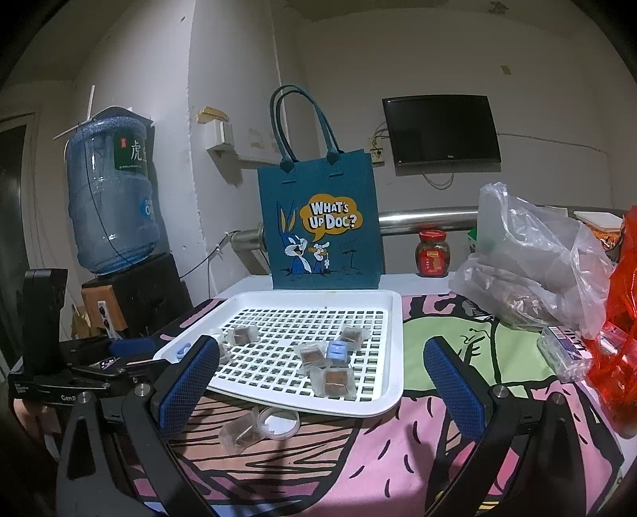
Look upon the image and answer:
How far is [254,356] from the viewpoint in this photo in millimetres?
308

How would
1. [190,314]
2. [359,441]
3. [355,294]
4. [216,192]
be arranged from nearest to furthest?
[359,441] < [355,294] < [190,314] < [216,192]

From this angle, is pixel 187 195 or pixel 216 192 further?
pixel 216 192

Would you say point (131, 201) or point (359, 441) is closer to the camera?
point (359, 441)

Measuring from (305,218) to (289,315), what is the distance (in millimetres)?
236

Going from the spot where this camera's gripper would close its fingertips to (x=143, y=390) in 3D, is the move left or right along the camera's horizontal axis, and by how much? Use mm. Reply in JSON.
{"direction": "left", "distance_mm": 65}

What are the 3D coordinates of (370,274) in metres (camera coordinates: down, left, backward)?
(0.017, -0.107, -0.523)

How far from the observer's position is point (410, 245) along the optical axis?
61.63 inches

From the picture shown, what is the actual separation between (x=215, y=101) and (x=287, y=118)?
0.595 metres

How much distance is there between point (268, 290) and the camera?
59.9 centimetres

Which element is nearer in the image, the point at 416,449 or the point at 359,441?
the point at 416,449

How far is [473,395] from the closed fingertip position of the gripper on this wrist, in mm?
84

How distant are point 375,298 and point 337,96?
1.638 meters

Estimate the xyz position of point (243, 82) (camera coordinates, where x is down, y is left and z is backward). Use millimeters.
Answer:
(-724, 301, -725)

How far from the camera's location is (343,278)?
21.45 inches

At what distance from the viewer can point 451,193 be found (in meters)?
1.424

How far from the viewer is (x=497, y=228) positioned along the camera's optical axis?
0.289 meters

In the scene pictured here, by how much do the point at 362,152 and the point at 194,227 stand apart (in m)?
0.470

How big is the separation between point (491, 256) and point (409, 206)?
1.315 m

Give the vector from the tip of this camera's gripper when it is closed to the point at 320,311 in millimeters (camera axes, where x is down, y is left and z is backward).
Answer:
(41, 1, -288)

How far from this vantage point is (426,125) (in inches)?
50.23

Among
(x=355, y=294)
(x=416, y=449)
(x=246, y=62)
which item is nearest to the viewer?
(x=416, y=449)

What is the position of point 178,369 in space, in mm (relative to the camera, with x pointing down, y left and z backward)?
(40, 56, -79)

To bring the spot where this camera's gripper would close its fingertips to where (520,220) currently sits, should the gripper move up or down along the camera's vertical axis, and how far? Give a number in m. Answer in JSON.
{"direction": "up", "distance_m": 0.102}

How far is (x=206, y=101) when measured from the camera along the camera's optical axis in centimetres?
55.6

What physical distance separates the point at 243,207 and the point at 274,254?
0.946 ft

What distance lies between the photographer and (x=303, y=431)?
194 mm
